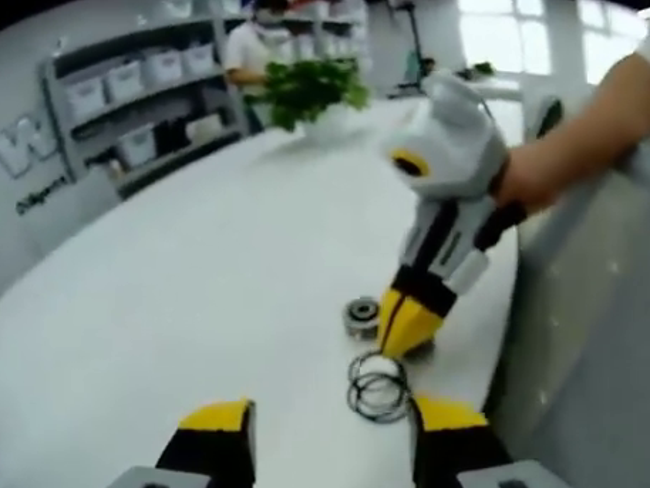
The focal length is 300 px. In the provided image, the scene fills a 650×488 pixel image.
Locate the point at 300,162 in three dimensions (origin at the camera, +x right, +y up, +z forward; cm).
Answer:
(-6.6, 22.3, 80.9)

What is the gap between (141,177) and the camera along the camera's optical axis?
7.380 ft

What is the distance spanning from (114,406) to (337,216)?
41.9 centimetres

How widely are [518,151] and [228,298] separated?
35.0 cm

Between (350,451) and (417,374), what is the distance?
8.6cm

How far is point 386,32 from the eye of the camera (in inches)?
154.57

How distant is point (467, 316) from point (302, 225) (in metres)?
0.299

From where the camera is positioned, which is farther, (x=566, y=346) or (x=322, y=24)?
(x=322, y=24)

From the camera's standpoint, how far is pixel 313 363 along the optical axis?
26.0 centimetres

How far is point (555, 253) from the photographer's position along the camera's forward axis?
276mm

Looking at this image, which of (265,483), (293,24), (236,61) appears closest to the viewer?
(265,483)

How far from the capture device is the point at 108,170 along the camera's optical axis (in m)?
1.760

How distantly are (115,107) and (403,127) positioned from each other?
2.187m

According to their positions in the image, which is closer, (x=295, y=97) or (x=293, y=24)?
(x=295, y=97)

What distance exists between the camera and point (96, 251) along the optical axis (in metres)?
0.617

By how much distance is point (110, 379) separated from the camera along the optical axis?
0.268 m

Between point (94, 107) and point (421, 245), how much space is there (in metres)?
2.206

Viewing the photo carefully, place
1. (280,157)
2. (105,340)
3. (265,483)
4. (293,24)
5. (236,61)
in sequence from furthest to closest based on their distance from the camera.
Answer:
(293,24)
(236,61)
(280,157)
(105,340)
(265,483)

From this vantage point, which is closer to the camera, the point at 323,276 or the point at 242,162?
the point at 323,276

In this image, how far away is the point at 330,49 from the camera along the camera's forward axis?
10.291 feet

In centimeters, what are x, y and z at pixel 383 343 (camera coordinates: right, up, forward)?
(4.3, -7.3, 21.2)

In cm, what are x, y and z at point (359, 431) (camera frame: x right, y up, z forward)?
(2.6, -14.1, 19.6)

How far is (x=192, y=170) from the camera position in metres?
1.075
